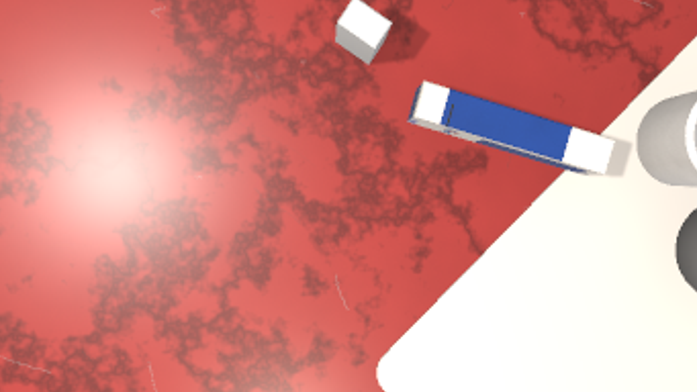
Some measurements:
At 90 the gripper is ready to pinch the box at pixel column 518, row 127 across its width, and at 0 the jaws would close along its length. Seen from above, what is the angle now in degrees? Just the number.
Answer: 18
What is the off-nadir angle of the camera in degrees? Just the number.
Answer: 2
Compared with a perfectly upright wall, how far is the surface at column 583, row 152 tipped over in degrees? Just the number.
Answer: 90
